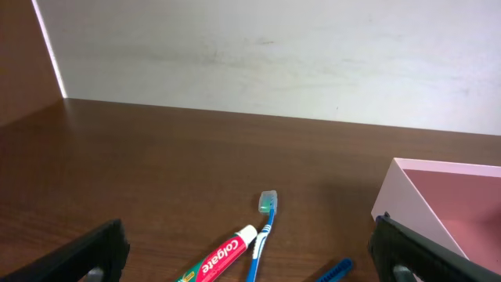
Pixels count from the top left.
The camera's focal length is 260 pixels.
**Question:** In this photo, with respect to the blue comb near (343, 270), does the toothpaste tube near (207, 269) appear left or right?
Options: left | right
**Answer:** left

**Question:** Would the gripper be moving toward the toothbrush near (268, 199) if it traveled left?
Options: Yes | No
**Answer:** No

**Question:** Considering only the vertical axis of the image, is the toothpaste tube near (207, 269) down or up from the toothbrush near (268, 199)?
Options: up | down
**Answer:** down

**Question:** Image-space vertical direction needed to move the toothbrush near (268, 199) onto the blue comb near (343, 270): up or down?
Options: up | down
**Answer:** down

